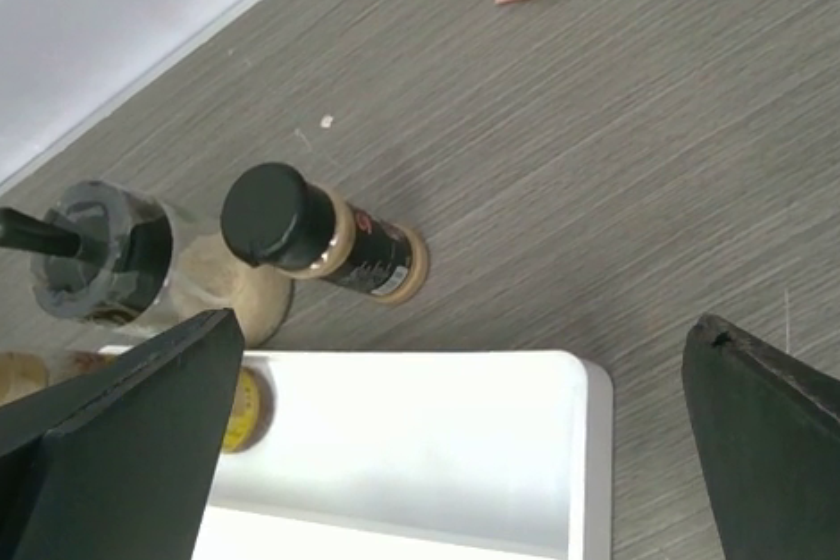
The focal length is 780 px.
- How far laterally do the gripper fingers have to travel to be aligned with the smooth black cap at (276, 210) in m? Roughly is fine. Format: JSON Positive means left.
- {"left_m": 0.07}
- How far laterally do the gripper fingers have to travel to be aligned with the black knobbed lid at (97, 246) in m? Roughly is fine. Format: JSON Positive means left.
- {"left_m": 0.15}
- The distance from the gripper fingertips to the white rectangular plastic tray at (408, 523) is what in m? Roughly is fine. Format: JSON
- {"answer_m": 0.23}
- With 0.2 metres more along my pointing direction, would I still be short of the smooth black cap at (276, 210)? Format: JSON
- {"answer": false}
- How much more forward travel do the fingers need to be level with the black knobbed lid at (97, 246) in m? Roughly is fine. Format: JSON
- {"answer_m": 0.12}
